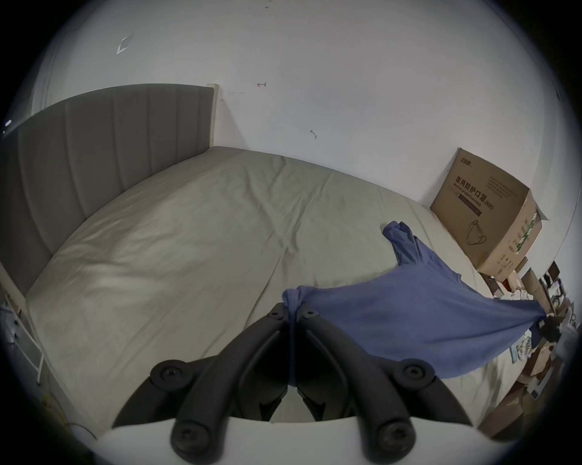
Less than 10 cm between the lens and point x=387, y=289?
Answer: no
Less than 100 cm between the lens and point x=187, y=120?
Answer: yes
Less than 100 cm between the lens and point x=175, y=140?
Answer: yes
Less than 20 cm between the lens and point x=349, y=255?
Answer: no
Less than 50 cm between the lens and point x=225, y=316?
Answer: yes
